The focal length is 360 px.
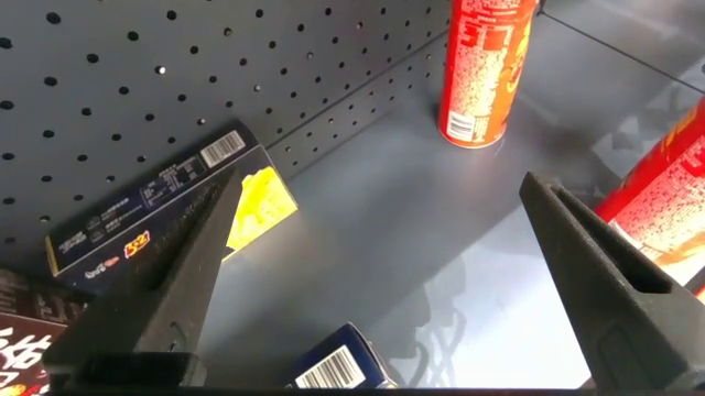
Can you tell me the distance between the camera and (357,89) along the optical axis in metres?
0.342

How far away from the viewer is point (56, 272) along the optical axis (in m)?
0.235

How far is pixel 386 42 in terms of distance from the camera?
1.057 feet

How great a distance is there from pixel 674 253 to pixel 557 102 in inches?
7.64

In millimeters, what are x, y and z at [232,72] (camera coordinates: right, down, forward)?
(-85, -92, 256)

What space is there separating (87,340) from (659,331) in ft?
0.345

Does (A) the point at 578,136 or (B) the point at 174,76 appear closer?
(B) the point at 174,76

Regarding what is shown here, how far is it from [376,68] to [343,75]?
0.123 ft

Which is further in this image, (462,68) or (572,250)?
(462,68)

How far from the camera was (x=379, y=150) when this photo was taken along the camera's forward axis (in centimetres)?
37.2

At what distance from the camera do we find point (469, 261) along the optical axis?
11.98 inches

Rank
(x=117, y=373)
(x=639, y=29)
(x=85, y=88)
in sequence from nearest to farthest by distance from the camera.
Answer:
(x=117, y=373)
(x=85, y=88)
(x=639, y=29)

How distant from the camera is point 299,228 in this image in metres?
0.340

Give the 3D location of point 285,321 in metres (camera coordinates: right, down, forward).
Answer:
(-0.055, 0.100, 0.299)

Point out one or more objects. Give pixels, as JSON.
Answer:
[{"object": "back box", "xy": [165, 216]}]

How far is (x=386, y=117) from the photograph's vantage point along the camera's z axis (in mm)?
392

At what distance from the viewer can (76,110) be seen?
213 millimetres
